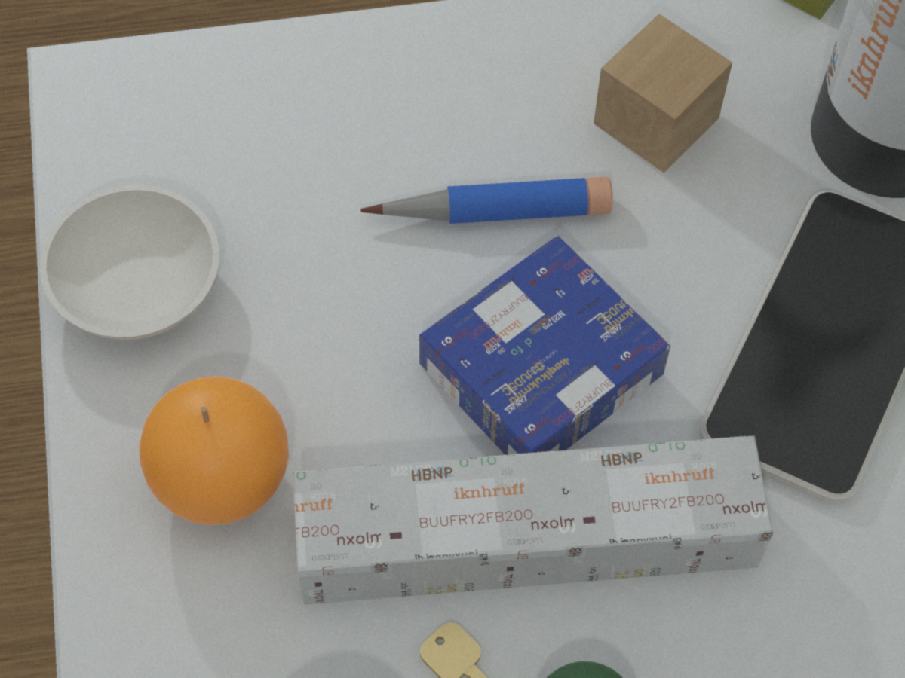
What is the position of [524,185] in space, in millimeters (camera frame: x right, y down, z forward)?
(34, -73, 826)

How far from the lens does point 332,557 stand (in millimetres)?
710

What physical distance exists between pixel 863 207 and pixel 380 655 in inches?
12.47

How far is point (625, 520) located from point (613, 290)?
4.63 inches

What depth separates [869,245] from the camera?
823 mm

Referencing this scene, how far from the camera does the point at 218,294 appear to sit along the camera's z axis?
0.816 meters

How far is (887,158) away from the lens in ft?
2.690

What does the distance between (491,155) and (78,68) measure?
21.4 cm

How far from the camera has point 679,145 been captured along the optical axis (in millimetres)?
844

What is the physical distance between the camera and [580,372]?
0.765 m

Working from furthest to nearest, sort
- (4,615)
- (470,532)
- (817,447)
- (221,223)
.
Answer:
(4,615)
(221,223)
(817,447)
(470,532)

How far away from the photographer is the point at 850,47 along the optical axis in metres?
0.788

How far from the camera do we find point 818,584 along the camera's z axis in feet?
2.458

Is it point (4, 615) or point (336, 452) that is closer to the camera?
point (336, 452)

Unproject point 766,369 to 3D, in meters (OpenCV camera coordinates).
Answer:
(0.143, 0.014, 0.790)

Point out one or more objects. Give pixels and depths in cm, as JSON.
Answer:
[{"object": "bowl", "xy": [130, 261], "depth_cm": 82.0}]

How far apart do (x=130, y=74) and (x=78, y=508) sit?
0.780 ft

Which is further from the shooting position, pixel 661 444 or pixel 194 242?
pixel 194 242
